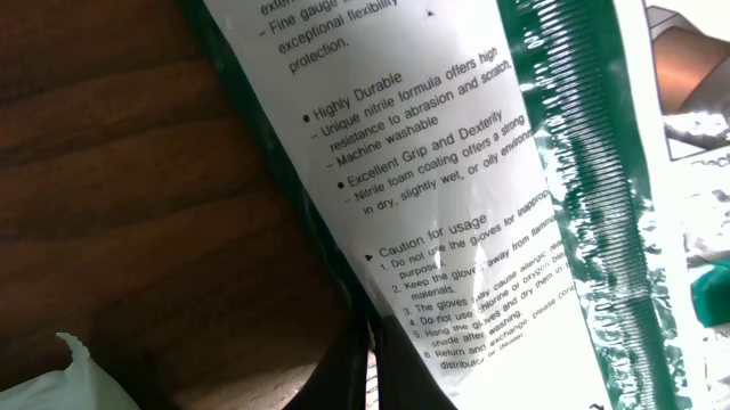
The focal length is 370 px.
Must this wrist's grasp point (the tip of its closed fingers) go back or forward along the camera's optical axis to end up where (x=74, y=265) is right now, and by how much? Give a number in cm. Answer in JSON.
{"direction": "back", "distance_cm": 1.7}

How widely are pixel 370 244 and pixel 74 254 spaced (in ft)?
0.208

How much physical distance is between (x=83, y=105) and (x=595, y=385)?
15.9 centimetres

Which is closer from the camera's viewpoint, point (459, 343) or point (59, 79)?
point (59, 79)

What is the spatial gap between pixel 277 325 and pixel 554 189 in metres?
0.077

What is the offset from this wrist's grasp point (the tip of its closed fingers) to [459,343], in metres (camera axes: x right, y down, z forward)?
(0.026, 0.004, 0.005)

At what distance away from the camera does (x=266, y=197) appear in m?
0.085

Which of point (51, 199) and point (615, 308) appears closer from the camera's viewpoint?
point (51, 199)

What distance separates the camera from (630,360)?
4.72 inches

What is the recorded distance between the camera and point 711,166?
98 millimetres

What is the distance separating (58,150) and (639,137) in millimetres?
132

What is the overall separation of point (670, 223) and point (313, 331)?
0.338 ft

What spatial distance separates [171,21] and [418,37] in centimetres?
5.0

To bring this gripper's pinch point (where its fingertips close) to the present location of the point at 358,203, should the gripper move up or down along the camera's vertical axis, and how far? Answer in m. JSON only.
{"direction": "up", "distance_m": 0.034}

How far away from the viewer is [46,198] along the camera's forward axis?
0.074 m

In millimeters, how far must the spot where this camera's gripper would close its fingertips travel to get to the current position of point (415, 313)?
15

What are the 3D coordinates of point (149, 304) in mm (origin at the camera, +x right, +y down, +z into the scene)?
(-49, 22, 83)

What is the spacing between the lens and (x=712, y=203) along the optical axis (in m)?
0.102

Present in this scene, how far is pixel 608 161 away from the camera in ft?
0.308

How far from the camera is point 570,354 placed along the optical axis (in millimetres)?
113

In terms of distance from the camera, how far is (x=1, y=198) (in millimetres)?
72

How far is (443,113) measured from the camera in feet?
0.267

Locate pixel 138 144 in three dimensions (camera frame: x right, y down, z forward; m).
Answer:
(-0.048, -0.013, 0.077)

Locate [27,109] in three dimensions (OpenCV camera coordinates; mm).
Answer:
(-66, -19, 71)
